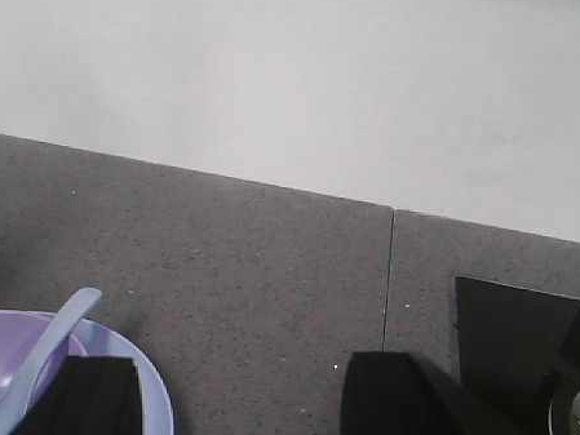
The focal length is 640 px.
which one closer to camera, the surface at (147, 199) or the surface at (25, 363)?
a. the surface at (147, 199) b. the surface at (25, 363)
b
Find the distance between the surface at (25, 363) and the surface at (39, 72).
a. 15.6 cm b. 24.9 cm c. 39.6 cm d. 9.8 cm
c
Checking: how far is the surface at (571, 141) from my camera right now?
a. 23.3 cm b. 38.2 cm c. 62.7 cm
c
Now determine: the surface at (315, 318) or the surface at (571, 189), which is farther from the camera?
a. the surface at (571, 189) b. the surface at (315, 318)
a
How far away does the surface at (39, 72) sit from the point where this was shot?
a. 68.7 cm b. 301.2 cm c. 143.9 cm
a
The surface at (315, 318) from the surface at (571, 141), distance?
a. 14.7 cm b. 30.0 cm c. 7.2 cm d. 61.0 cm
b
